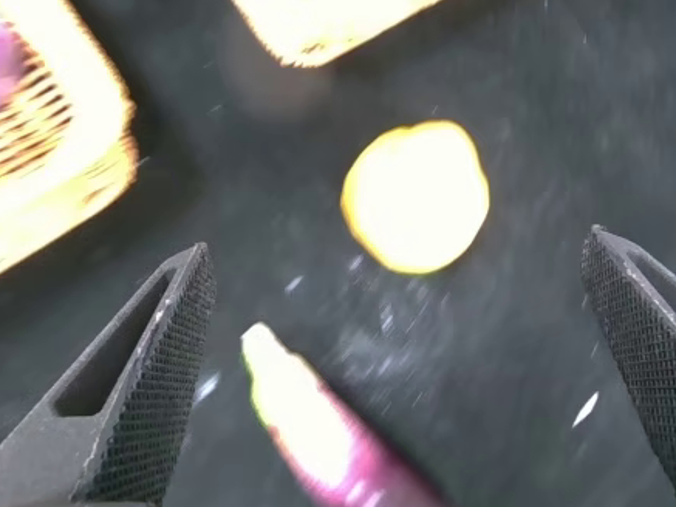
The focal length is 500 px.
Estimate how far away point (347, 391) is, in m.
0.267
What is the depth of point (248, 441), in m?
0.248
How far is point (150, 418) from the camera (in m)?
0.086
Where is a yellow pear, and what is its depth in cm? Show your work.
Pixel: (416, 192)
Edges: (392, 129), (439, 269)
Span in the image = √((439 − 392)² + (269 − 129)²) = 148 px
Real span ≈ 7.4 cm
Distance from the camera = focal length × real span ÷ span in the image = 500 × 7.4 ÷ 148 = 25.0 cm
